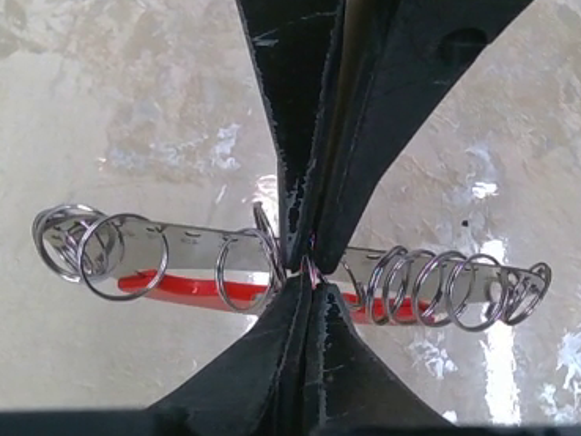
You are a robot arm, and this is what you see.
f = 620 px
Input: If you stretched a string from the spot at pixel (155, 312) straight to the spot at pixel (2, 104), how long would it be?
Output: 16.4 centimetres
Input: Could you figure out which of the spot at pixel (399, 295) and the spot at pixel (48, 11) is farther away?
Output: The spot at pixel (48, 11)
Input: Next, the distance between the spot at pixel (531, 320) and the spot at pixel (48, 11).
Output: 34.9 centimetres
